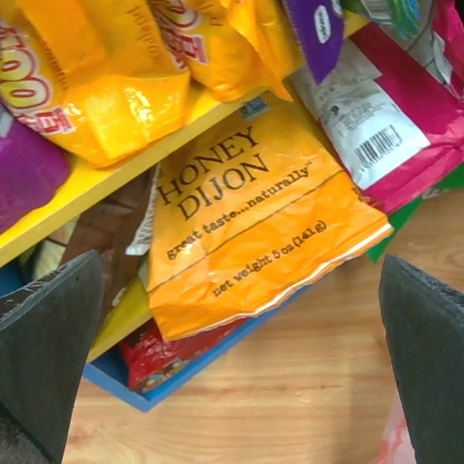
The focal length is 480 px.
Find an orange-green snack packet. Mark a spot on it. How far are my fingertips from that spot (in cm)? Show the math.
Where the fingertips would meet: at (240, 263), depth ≈ 14.9 cm
Orange-green snack packet: at (264, 217), depth ≈ 34.4 cm
Forward = object depth - fingertip depth = 34.4 - 14.9 = 19.5 cm
Right of the fingertips ≈ 1.5 cm
Down from the fingertips ≈ -1.1 cm
Distance = √(forward² + right² + down²) = √(19.5² + 1.5² + (-1.1)²) = 19.6 cm
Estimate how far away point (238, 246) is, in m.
0.34
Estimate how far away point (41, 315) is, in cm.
10.2
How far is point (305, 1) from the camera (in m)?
0.25
